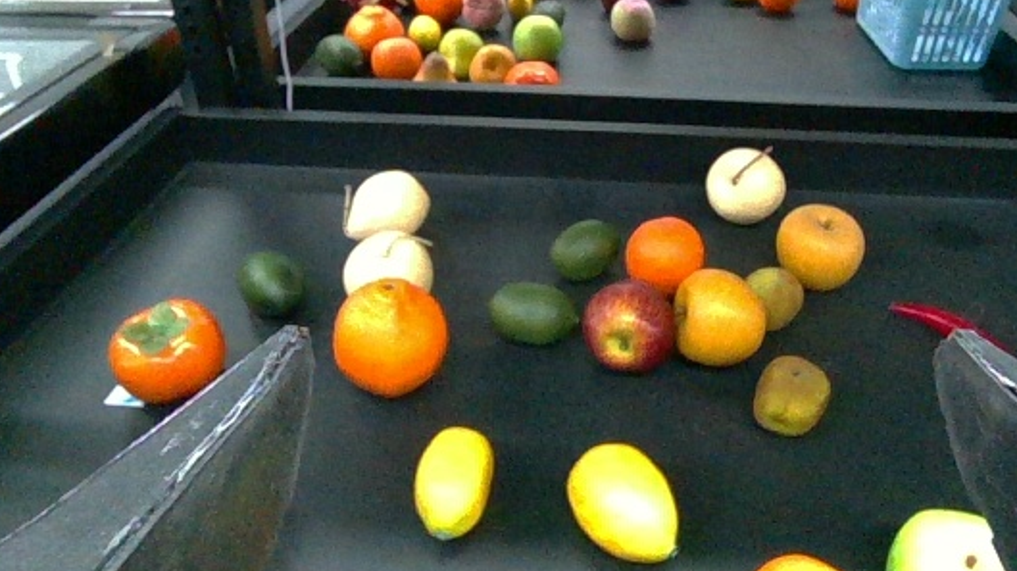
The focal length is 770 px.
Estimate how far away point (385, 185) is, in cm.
84.7
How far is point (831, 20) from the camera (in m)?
1.649
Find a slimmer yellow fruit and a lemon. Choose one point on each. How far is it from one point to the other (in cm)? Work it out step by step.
Slimmer yellow fruit: pixel (454, 479), depth ≈ 55.0 cm
Lemon: pixel (623, 500), depth ≈ 53.3 cm
Offset across the image ≈ 12.1 cm
Depth offset = 55.0 - 53.3 = 1.7 cm
Straight-line distance = √(offset across the image² + depth offset²) = √(12.1² + 1.7²) = 12.2 cm
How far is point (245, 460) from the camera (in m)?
0.081
